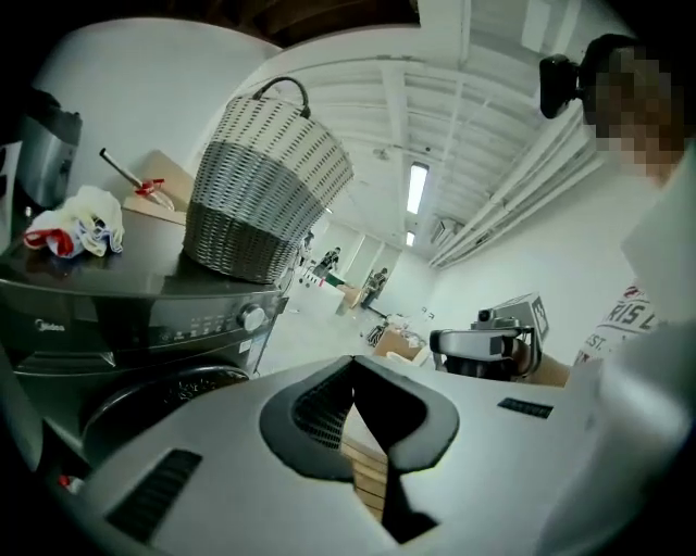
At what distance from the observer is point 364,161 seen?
232.3 cm

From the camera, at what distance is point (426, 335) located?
272.2 centimetres

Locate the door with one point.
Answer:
(157,401)

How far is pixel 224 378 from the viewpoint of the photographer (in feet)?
1.107

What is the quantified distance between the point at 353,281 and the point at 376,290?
69.8 centimetres

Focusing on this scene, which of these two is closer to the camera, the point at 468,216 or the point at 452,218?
the point at 468,216

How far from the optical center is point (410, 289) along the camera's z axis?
14.436 feet

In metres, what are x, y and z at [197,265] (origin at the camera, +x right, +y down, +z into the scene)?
(-0.348, -0.027, 0.298)

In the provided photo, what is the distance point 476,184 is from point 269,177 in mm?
2303

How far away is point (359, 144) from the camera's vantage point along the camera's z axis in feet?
6.516

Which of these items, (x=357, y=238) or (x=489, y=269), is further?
(x=357, y=238)

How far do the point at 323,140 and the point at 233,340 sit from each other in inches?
19.78

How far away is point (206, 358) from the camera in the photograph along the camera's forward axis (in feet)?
0.867

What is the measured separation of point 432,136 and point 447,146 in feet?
1.214

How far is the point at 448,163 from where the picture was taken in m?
1.512

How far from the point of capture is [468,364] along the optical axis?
152mm

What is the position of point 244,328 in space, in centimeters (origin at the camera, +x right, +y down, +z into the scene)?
(-24.6, 12.2, 34.0)

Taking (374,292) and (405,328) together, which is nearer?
(405,328)
